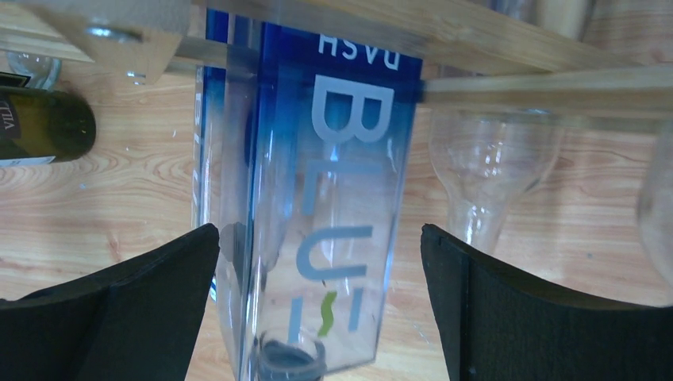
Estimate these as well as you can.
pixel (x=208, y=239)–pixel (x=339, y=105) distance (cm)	7
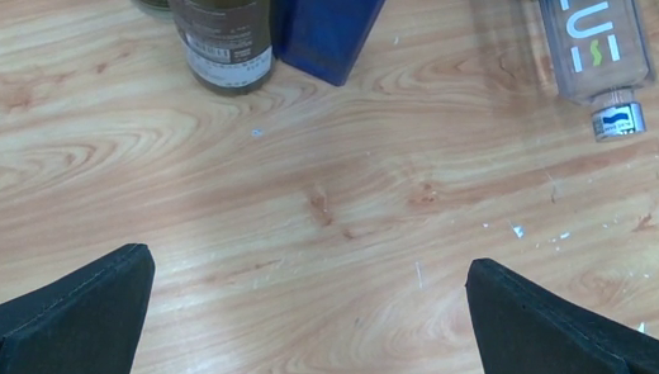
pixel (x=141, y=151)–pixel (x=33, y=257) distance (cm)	11
